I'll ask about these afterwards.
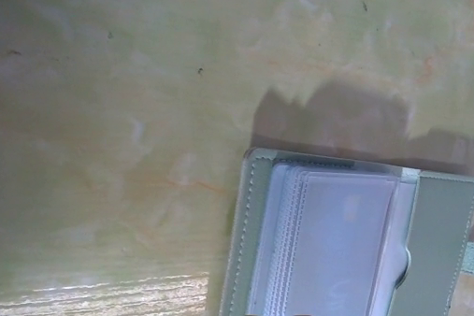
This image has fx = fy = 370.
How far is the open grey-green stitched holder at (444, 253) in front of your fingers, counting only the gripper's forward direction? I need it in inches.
Roughly 4.0 inches.
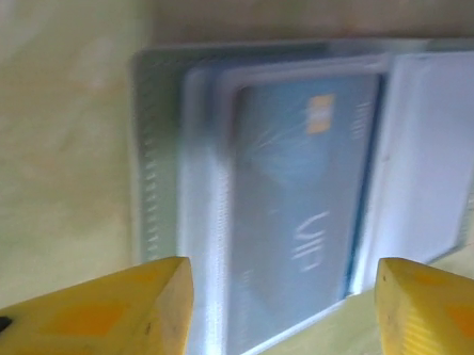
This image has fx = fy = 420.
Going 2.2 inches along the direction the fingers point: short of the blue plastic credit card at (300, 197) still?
No.
